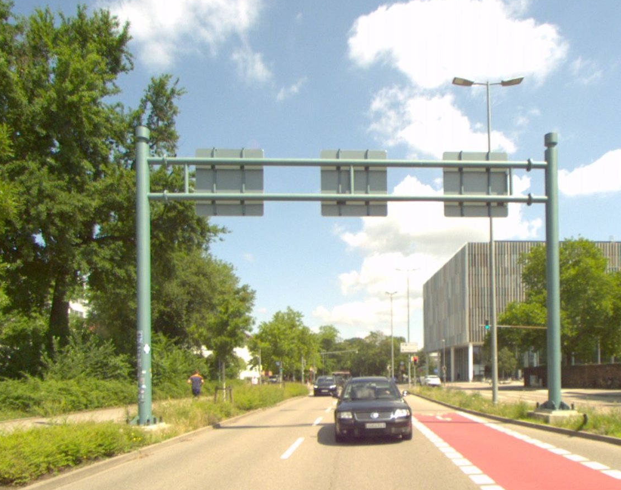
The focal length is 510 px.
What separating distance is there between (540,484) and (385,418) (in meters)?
4.23

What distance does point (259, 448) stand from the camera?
11063 mm

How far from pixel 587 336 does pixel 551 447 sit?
56001mm

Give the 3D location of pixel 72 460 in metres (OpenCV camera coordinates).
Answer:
(-3.95, 3.54, 8.08)

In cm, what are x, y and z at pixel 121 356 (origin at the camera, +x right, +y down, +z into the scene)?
(-894, 537, 2431)

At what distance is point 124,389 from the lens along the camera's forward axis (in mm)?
22948

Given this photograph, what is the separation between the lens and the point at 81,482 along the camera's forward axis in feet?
25.2

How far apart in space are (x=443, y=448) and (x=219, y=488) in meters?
5.04

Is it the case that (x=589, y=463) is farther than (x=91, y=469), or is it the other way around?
(x=91, y=469)

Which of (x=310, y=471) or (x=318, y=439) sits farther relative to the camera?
(x=318, y=439)

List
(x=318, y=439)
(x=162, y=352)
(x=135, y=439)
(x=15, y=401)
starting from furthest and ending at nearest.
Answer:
(x=162, y=352) → (x=15, y=401) → (x=318, y=439) → (x=135, y=439)

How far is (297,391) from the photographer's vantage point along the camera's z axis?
35.6 meters

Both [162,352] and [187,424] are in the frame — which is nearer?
[187,424]

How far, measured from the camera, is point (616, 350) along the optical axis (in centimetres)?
4910

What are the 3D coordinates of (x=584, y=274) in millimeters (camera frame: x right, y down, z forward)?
(26650, 2747, 48105)

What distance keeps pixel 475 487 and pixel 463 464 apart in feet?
5.77

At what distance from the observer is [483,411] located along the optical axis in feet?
50.2

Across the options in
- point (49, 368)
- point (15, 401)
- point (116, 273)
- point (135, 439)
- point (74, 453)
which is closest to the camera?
point (74, 453)

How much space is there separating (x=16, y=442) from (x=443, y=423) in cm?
1121

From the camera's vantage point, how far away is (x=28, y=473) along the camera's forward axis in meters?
6.95

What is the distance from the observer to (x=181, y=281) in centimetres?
3671

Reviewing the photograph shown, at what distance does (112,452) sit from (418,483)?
5.84 m

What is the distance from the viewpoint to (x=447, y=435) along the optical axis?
11579 millimetres
